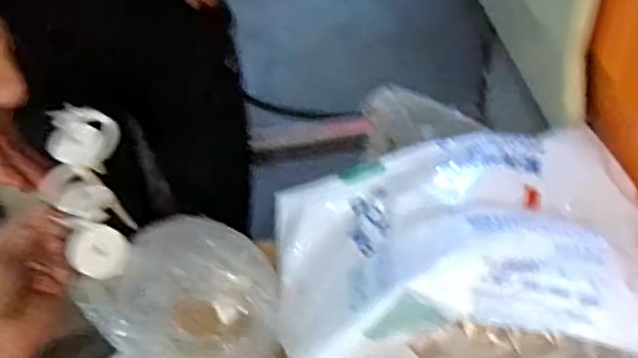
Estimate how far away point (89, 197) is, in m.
0.457
